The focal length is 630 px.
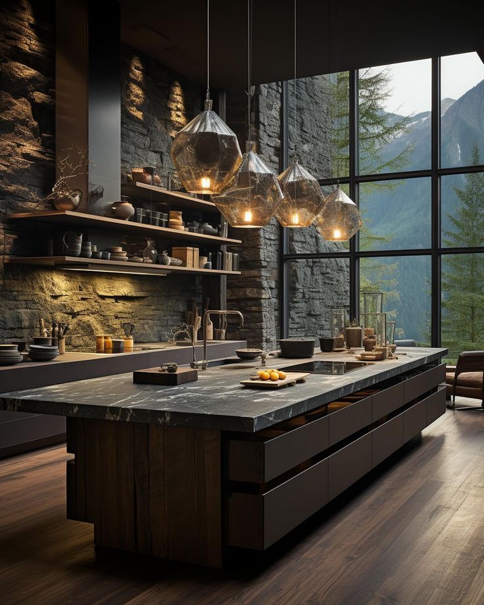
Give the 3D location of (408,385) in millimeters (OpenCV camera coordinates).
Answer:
(1271, 637, 4809)

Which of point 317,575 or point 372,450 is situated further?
point 372,450

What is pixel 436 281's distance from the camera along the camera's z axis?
26.6ft

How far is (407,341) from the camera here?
7465 mm

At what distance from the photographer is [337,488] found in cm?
337

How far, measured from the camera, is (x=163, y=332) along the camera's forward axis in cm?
730

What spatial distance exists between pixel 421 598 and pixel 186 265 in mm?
5021

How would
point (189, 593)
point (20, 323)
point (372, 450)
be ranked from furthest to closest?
point (20, 323) > point (372, 450) > point (189, 593)

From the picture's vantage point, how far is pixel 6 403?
285 cm

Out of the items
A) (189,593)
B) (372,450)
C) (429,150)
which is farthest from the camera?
(429,150)

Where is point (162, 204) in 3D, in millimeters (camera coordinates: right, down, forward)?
(-881, -1086, 6984)

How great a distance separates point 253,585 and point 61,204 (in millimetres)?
3659

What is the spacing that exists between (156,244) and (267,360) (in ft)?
9.95

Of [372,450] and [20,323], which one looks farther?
[20,323]

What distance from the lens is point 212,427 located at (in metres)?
2.53

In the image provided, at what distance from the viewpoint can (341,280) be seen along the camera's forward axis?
863 centimetres

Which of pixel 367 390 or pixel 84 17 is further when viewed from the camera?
pixel 84 17

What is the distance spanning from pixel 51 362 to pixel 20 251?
1011mm

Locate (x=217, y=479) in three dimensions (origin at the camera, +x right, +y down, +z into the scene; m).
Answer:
(-0.10, 0.75, 2.64)

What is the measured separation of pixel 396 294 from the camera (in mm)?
8406

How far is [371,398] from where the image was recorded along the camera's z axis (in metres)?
3.98

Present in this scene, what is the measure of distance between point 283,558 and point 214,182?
5.99 ft

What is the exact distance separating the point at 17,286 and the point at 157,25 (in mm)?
2910
